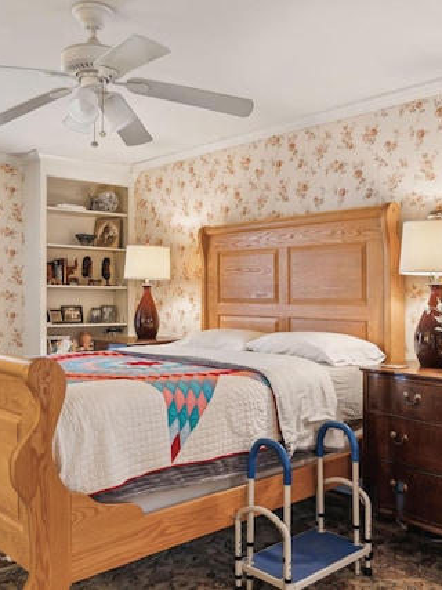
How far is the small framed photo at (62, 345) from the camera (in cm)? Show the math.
Endpoints: (48, 346), (74, 343)
Physical size ≈ 22.5 cm
Apparent size = √((74 − 48)² + (346 − 343)²) = 26 px
Focal length ≈ 590 px
Depth = focal length × physical size ÷ apparent size = 590 × 22.5 ÷ 26 = 510.6 cm
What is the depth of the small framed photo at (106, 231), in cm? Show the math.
Endpoints: (107, 218), (107, 248)
Physical size ≈ 27.8 cm
Apparent size = 248 − 218 = 30 px
Depth = focal length × physical size ÷ apparent size = 590 × 27.8 ÷ 30 = 546.7 cm
